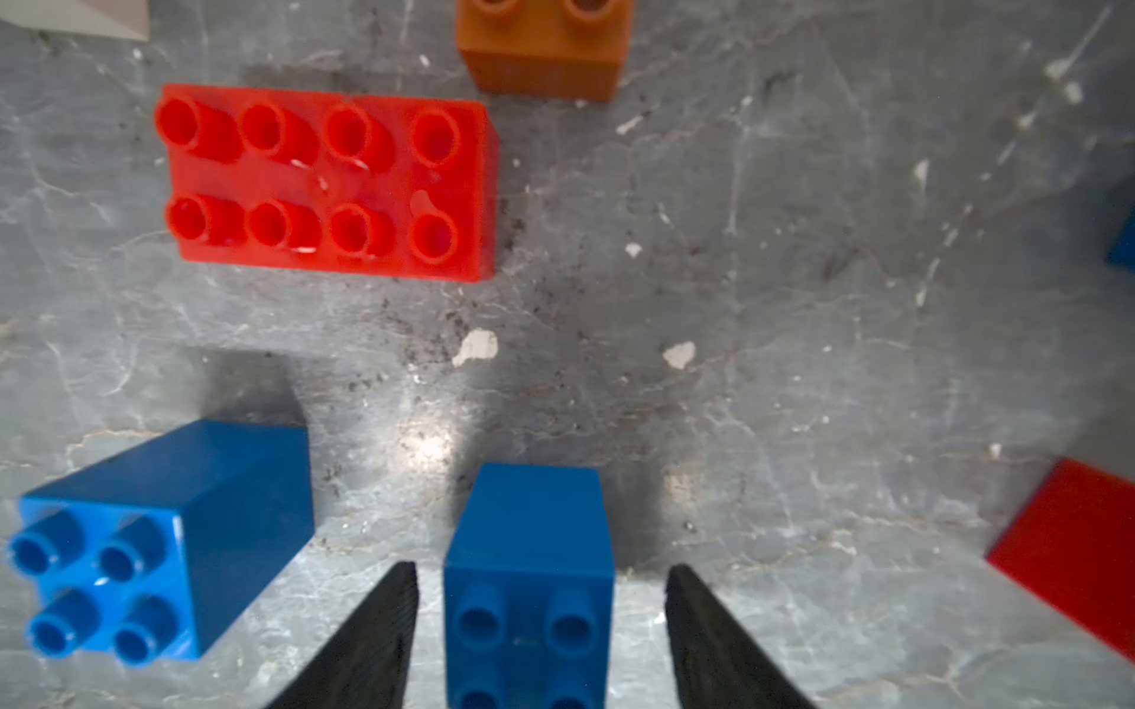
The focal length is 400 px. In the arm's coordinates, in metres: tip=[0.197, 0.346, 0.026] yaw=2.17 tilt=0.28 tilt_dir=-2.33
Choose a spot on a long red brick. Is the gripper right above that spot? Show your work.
Long red brick: pixel (326, 184)
Going straight down, the gripper lands at: (549, 582)
Error right in the picture ≈ -0.047 m
Error up in the picture ≈ 0.084 m
Picture right, in the arm's axes = (cos(yaw), sin(yaw)) = (cos(2.17), sin(2.17)) = (-0.564, 0.826)
Picture up, in the arm's axes = (-sin(yaw), cos(yaw)) = (-0.826, -0.564)
Move = error right × picture right + error up × picture up = -0.047 × (-0.564, 0.826) + 0.084 × (-0.826, -0.564) = (-0.043, -0.086) m
Goal = tip + move = (0.197, 0.346) + (-0.043, -0.086) = (0.154, 0.260) m
Distance to move = √((-0.043)² + (-0.086)²) = 0.096 m
Lined up (within 0.02 m)? 0.096 ≥ 0.02, so no
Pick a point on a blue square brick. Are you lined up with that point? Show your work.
Blue square brick: pixel (528, 553)
Going straight down, the gripper lands at: (549, 582)
Error right in the picture ≈ -0.003 m
Error up in the picture ≈ 0.019 m
Picture right, in the arm's axes = (cos(yaw), sin(yaw)) = (cos(2.17), sin(2.17)) = (-0.564, 0.826)
Picture up, in the arm's axes = (-sin(yaw), cos(yaw)) = (-0.826, -0.564)
Move = error right × picture right + error up × picture up = -0.003 × (-0.564, 0.826) + 0.019 × (-0.826, -0.564) = (-0.014, -0.013) m
Goal = tip + move = (0.197, 0.346) + (-0.014, -0.013) = (0.183, 0.333) m
Distance to move = √((-0.014)² + (-0.013)²) = 0.019 m
Lined up (within 0.02 m)? 0.019 < 0.02, so yes
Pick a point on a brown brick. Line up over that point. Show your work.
Brown brick: pixel (544, 49)
Going straight down, the gripper lands at: (549, 582)
Error right in the picture ≈ -0.001 m
Error up in the picture ≈ 0.105 m
Picture right, in the arm's axes = (cos(yaw), sin(yaw)) = (cos(2.17), sin(2.17)) = (-0.564, 0.826)
Picture up, in the arm's axes = (-sin(yaw), cos(yaw)) = (-0.826, -0.564)
Move = error right × picture right + error up × picture up = -0.001 × (-0.564, 0.826) + 0.105 × (-0.826, -0.564) = (-0.086, -0.060) m
Goal = tip + move = (0.197, 0.346) + (-0.086, -0.060) = (0.111, 0.286) m
Distance to move = √((-0.086)² + (-0.060)²) = 0.105 m
Lined up before the move (within 0.02 m)? 0.105 ≥ 0.02, so no
